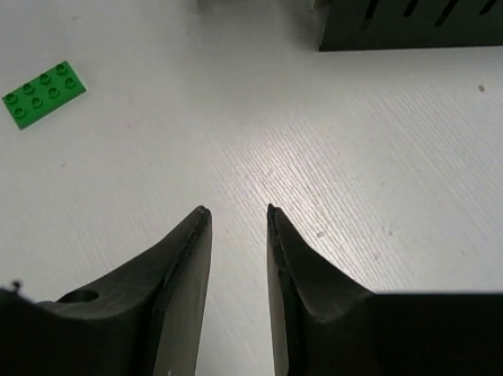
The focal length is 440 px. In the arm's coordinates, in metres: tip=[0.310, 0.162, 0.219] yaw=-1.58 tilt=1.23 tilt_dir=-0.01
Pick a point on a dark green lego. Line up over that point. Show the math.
Dark green lego: pixel (58, 86)
Going straight down, the gripper lands at: (243, 277)
Error right in the picture ≈ -0.164 m
Error up in the picture ≈ 0.157 m
Picture right, in the arm's axes = (cos(yaw), sin(yaw)) = (cos(-1.58), sin(-1.58)) = (-0.009, -1.000)
Picture up, in the arm's axes = (-sin(yaw), cos(yaw)) = (1.000, -0.009)
Move = error right × picture right + error up × picture up = -0.164 × (-0.009, -1.000) + 0.157 × (1.000, -0.009) = (0.158, 0.163) m
Target = tip + move = (0.310, 0.162) + (0.158, 0.163) = (0.468, 0.325) m
Length of the move = √(0.158² + 0.163²) = 0.227 m
Lined up before moving (within 0.02 m)? 0.227 ≥ 0.02, so no
